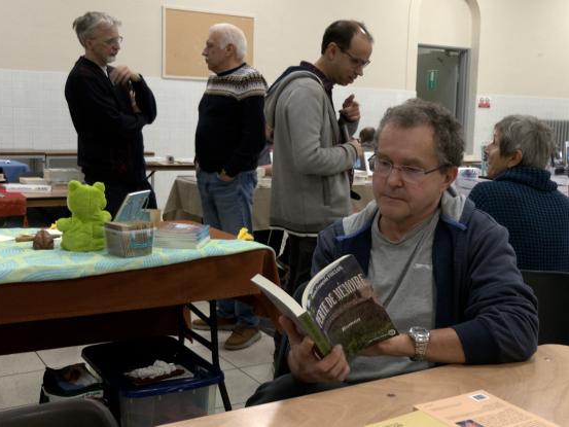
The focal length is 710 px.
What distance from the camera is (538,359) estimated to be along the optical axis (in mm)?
1582

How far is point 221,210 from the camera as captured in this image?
3.86m

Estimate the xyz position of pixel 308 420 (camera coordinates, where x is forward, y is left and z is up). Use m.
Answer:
(1.25, -0.04, -0.36)

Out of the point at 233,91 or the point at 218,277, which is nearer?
the point at 218,277

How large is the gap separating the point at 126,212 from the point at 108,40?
1.53 metres

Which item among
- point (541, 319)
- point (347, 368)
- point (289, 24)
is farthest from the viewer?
point (289, 24)

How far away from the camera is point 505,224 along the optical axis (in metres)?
2.50

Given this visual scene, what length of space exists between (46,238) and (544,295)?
1.66 meters

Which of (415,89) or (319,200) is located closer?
(319,200)

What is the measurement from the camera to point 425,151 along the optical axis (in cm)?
173

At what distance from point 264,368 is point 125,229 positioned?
1.42 m

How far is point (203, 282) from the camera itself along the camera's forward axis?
8.25 ft

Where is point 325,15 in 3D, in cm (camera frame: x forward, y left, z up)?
(868, -50, 241)

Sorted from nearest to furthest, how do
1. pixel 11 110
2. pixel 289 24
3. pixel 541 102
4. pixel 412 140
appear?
pixel 412 140 → pixel 11 110 → pixel 289 24 → pixel 541 102

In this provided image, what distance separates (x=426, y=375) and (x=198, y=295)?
1.21 m

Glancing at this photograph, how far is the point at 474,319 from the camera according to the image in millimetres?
1576

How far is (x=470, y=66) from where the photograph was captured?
10.0 meters

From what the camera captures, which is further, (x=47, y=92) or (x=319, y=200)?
(x=47, y=92)

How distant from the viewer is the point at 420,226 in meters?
1.78

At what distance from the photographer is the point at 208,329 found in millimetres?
4000

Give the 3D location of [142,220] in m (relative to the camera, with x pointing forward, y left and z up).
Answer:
(2.54, 0.50, -0.03)

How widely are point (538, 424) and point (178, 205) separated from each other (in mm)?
4155

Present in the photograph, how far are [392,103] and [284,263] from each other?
5.04 m
